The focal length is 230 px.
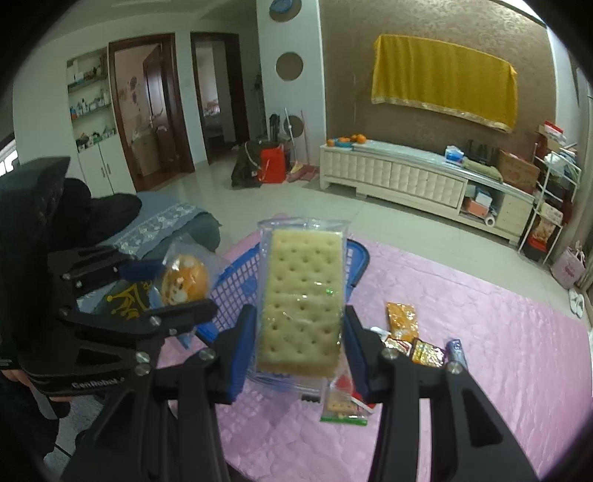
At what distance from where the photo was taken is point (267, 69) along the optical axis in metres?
1.678

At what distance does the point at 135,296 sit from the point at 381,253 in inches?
28.53

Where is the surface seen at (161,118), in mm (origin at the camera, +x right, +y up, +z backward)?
(-1902, 1866, -2338)

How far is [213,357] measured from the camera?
0.072 meters

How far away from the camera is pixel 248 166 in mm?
1861

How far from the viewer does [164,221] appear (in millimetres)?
737

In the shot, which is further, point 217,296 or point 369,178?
point 369,178

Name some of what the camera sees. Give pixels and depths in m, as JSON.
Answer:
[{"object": "pink tablecloth", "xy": [481, 333], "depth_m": 0.320}, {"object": "cake packet", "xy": [185, 281], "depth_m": 0.133}, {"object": "small cracker packet", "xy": [343, 404], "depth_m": 0.263}]

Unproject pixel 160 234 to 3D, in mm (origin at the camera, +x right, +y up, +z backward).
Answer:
(-470, 59, -674)

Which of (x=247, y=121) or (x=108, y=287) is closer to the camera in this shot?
(x=108, y=287)

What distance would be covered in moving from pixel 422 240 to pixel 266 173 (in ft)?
4.665

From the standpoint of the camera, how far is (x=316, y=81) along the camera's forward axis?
157.2cm

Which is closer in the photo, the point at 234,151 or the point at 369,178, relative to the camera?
the point at 369,178

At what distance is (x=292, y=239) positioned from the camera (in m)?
0.126

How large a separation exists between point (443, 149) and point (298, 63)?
1.448 metres

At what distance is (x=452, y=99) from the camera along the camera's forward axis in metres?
1.052

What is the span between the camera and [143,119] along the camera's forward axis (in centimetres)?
261.8

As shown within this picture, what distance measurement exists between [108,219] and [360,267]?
34.76 inches
